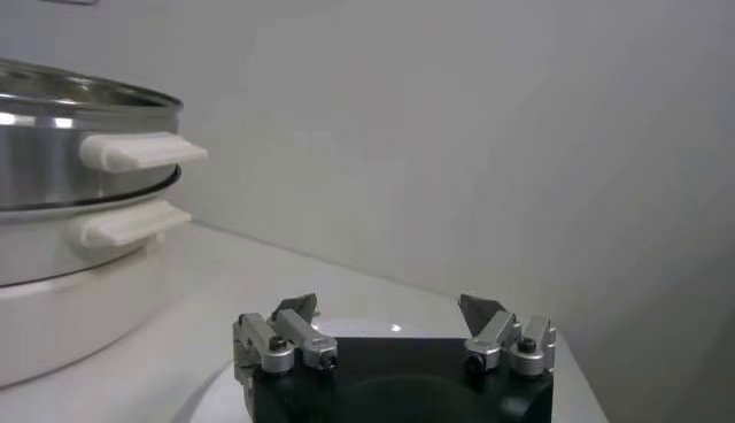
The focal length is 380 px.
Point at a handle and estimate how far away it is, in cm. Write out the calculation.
Location: (116, 153)
Edge pixels: (79, 154), (204, 149)
Apparent size = √((204 − 79)² + (154 − 149)²) = 125 px
Actual size ≈ 9.2 cm
Distance from the camera = focal length × actual size / apparent size = 380 × 9.2 / 125 = 28.0 cm
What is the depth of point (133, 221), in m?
0.294
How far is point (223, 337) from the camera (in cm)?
39.4
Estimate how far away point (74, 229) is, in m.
0.269
